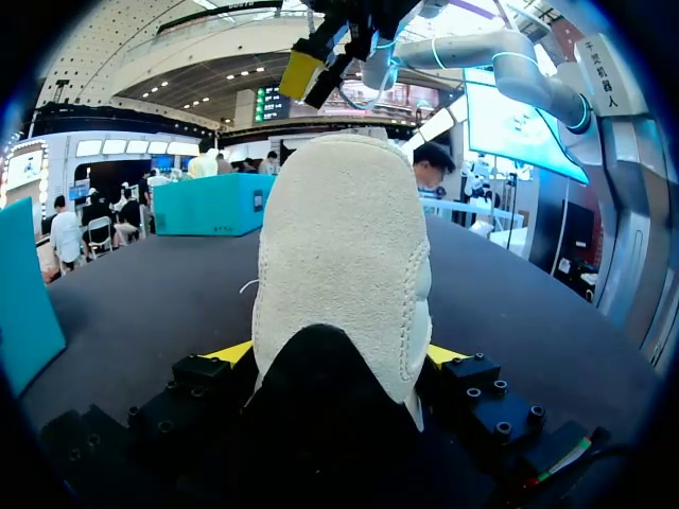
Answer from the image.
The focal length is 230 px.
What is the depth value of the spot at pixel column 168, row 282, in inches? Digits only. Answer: 8.9
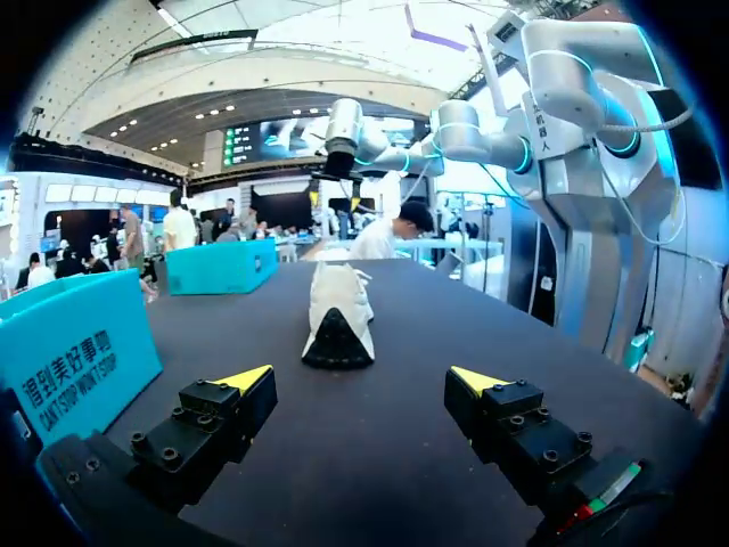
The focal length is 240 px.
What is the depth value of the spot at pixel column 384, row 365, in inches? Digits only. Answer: 11.5
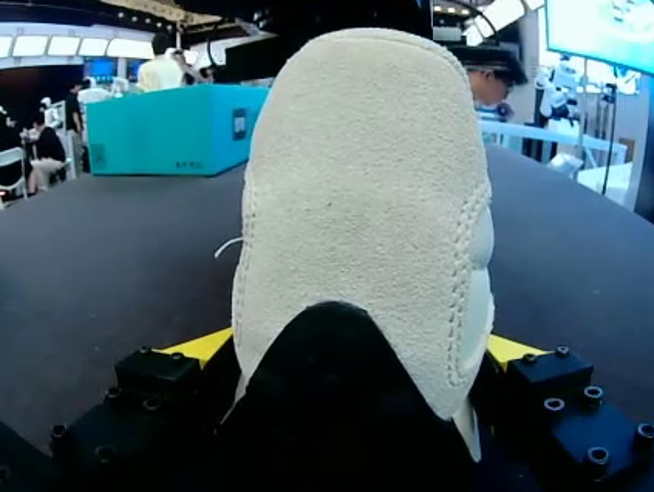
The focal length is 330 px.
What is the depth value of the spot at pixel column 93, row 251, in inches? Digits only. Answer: 9.1
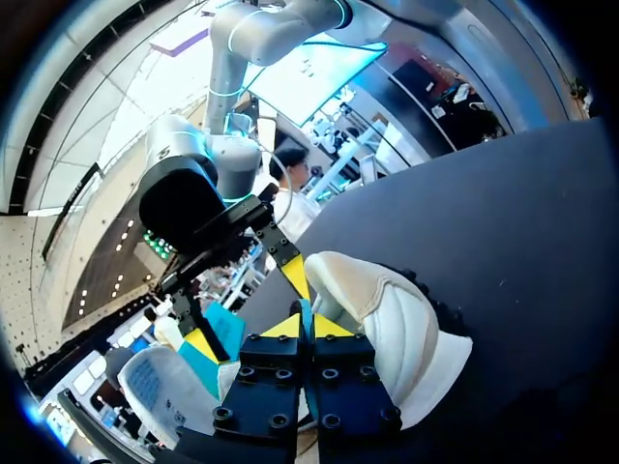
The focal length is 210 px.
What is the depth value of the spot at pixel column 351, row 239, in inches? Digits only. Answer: 17.3
